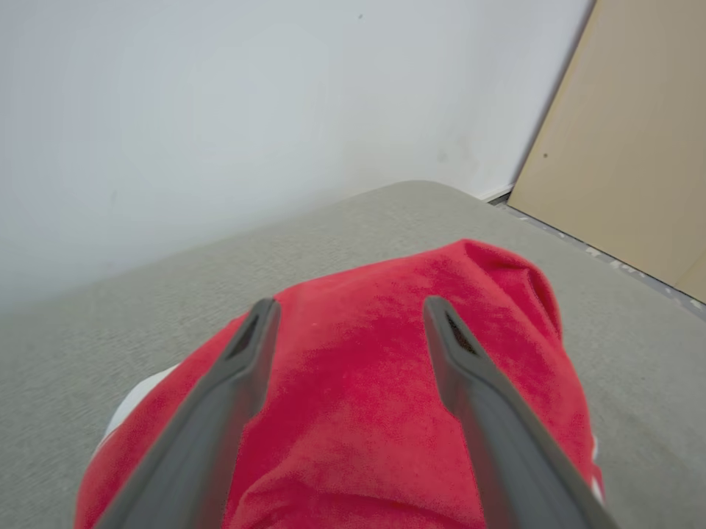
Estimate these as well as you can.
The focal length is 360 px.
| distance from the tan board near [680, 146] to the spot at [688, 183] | 112 mm |
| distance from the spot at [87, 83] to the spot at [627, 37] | 1295 mm |
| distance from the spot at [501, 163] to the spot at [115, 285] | 1170 mm |
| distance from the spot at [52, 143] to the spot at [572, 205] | 1422 mm |
